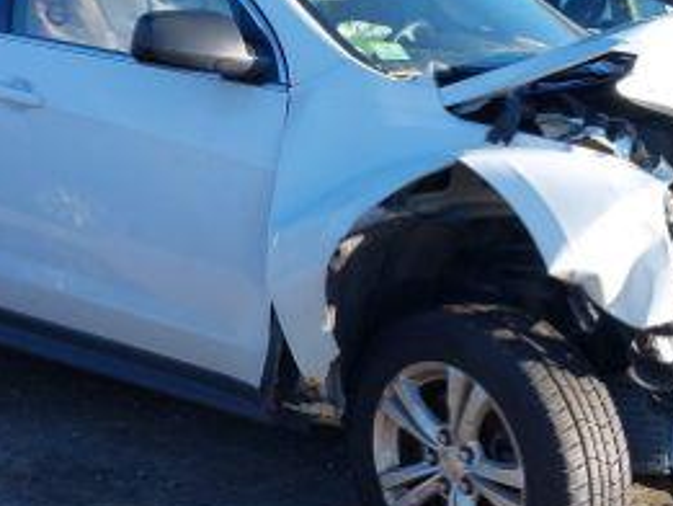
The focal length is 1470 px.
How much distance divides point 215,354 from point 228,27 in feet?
3.10

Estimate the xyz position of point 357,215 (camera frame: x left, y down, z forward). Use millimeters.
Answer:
(-52, -97, 3808)

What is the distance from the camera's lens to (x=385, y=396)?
388cm

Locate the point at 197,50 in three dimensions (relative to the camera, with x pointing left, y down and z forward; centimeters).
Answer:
(38, -56, 404)

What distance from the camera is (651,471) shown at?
3.77m

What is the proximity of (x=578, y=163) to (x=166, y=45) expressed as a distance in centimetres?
120

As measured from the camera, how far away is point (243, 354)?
4208 mm

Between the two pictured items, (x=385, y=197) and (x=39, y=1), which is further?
(x=39, y=1)

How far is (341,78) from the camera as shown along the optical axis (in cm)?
406

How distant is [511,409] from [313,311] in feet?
2.14

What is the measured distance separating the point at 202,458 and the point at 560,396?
166cm

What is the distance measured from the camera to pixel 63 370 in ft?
18.5

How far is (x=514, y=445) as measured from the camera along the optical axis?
358cm

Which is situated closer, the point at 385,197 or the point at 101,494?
the point at 385,197

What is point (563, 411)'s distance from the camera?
3506 millimetres

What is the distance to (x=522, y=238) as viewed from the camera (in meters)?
3.87

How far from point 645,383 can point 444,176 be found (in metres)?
0.74

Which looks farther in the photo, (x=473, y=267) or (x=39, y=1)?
(x=39, y=1)

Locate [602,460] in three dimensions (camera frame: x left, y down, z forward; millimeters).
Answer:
(-631, 494, 3530)

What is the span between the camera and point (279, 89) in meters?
4.13

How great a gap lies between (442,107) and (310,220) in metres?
0.46
